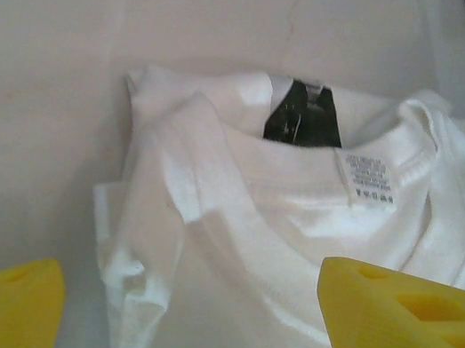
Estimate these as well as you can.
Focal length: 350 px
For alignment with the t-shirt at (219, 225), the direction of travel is right.
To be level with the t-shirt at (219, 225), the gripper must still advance 3 centimetres.
